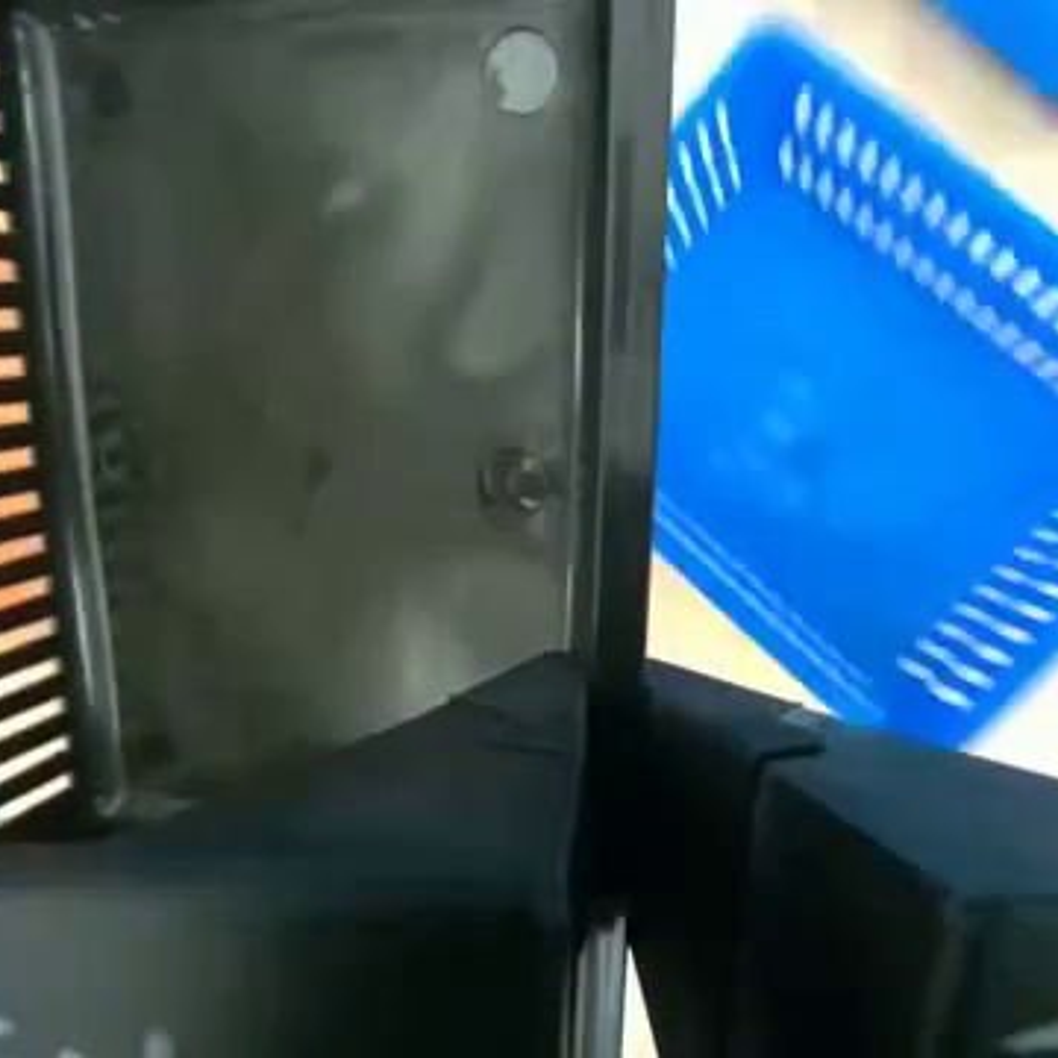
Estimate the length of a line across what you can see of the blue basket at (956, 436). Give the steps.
Actual span: about 12.3 cm
Edges: (721, 603), (1031, 215)
Span in the image = sqrt((1031 - 721)^2 + (603 - 215)^2) = 497 px
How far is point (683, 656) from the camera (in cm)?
29.7
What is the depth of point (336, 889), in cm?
3.5
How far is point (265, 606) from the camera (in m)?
0.166
